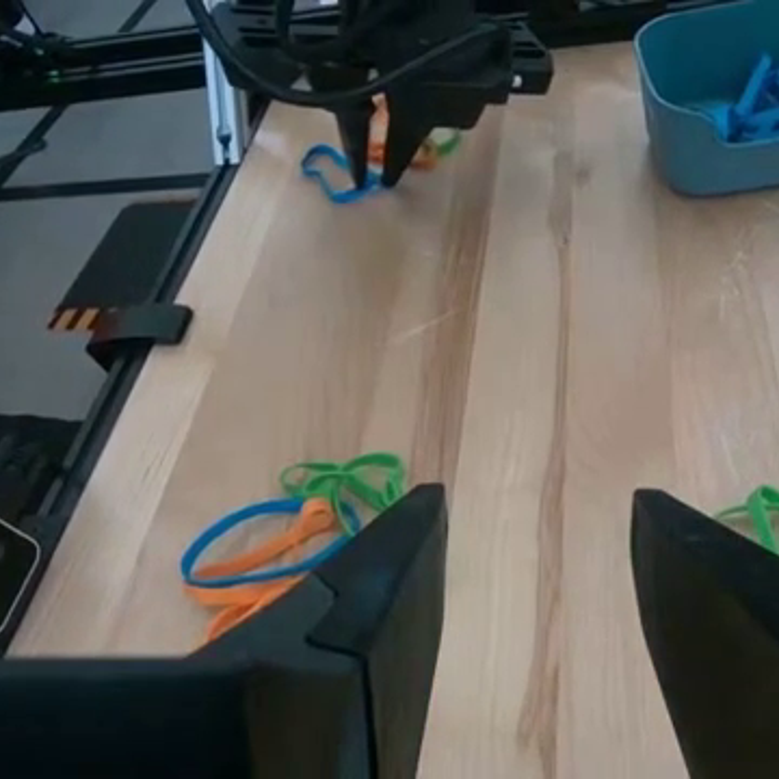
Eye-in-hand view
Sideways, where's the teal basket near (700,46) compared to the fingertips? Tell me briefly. 4.6 inches right, more or less.
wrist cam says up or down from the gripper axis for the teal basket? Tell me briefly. The gripper should go up.
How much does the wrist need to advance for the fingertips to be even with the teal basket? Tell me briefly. 14.0 inches forward.
